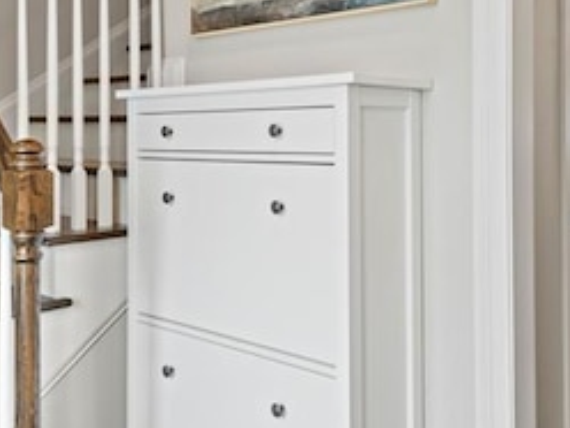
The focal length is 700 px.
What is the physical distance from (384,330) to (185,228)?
604mm

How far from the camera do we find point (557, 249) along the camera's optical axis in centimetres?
210

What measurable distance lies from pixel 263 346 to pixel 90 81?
6.27ft

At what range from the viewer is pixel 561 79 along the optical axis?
209 cm

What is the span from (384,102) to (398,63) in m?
0.23

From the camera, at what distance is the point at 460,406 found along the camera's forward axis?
1626mm

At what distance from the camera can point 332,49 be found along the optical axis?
185cm

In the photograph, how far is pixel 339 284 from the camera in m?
1.47

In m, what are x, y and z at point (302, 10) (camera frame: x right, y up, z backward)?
(0.05, 0.57, -1.92)

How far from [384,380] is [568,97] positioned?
1154 mm

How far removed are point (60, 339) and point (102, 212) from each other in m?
0.40

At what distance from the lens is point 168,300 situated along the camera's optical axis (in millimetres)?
1931

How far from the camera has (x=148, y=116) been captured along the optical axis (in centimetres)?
197

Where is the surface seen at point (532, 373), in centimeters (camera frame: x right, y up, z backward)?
(57, -36, -159)

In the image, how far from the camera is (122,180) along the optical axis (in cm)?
231

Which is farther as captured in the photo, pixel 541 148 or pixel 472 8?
pixel 541 148

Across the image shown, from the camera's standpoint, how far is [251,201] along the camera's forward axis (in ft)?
5.46

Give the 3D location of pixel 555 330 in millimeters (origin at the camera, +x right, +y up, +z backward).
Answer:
(830, -351, -2104)

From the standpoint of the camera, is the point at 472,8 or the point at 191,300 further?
the point at 191,300

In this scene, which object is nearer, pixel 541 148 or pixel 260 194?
pixel 260 194

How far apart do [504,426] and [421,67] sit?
836 mm
